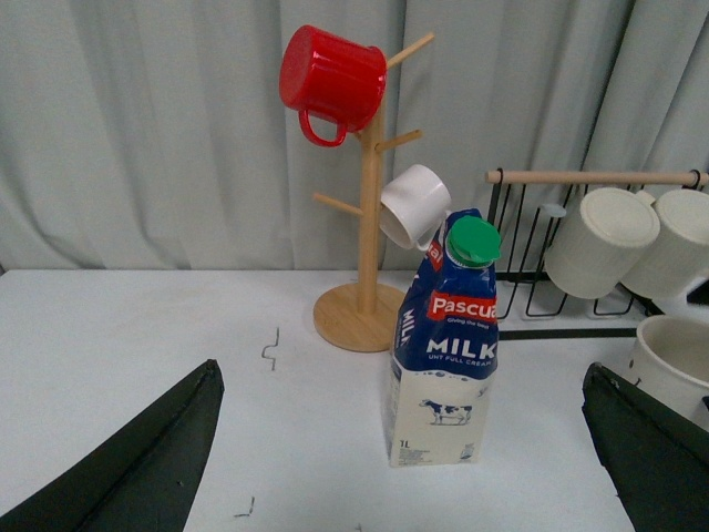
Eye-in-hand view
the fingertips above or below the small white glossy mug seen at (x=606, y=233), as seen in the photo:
below
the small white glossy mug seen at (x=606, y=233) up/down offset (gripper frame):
down 11 cm
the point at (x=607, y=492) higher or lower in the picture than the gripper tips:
lower
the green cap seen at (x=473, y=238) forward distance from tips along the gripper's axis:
16 cm
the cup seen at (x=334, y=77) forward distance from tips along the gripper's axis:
30 cm
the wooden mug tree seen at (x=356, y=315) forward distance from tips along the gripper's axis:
35 cm
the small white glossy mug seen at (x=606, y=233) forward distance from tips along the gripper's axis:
30 cm
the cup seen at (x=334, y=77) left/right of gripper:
left
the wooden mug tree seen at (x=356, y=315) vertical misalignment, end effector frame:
down 24 cm
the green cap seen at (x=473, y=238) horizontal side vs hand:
right
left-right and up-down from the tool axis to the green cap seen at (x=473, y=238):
right 6 cm, down 5 cm
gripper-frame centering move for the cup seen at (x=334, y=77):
left 2 cm, up 3 cm
